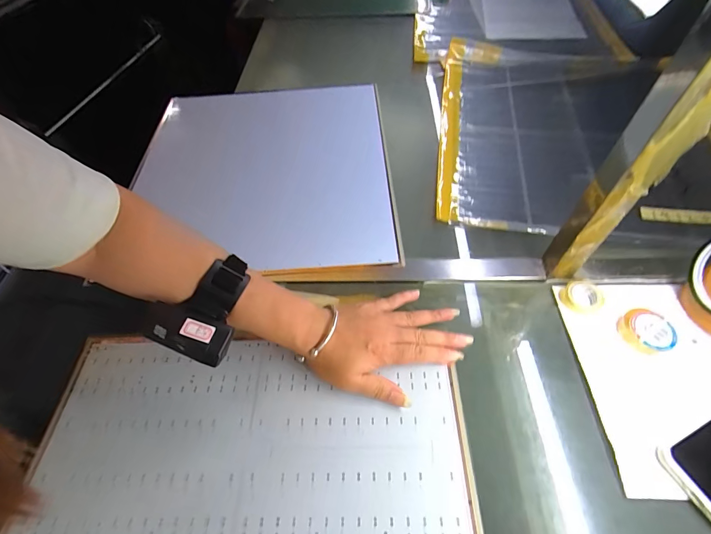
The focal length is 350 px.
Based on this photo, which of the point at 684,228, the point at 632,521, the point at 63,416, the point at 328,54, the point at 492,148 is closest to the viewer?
the point at 632,521

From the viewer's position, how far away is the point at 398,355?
0.365 metres

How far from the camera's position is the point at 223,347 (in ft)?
0.980

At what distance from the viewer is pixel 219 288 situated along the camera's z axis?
0.317m

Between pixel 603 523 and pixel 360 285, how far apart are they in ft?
1.034

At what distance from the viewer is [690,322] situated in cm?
38.6

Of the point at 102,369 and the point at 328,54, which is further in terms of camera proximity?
the point at 328,54

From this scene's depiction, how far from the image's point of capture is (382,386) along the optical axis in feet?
1.135

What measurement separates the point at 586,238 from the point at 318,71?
1206mm

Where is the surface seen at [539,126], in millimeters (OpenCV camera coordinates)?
(313, -239, 594)

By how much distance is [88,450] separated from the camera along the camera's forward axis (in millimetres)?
341

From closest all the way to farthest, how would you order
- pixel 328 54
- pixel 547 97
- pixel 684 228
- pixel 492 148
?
pixel 684 228 < pixel 492 148 < pixel 547 97 < pixel 328 54

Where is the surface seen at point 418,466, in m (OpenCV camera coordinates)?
(0.057, 0.181, 0.317)

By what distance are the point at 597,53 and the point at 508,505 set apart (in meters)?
0.869

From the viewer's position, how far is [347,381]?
1.130ft

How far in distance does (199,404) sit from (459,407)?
0.265 m

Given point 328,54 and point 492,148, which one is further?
point 328,54

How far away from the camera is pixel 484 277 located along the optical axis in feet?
1.420

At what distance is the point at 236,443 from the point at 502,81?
75.8cm

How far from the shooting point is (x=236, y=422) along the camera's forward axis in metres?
0.349

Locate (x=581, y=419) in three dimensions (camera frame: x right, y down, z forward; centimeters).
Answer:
(21.8, 14.7, 33.6)

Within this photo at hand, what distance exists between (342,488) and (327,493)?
0.013 m

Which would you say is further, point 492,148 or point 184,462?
point 492,148
